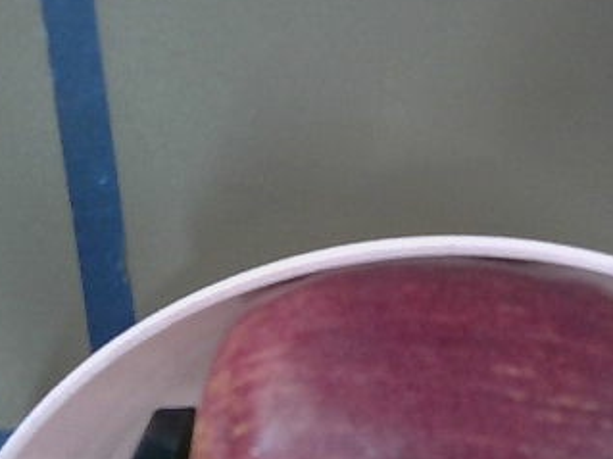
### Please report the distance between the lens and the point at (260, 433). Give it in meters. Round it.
About 0.12 meters

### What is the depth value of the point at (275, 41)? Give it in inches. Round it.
About 7 inches

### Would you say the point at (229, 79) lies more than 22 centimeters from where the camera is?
No

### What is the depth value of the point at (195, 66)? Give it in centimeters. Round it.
About 17 centimeters

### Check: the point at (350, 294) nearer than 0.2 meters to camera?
Yes

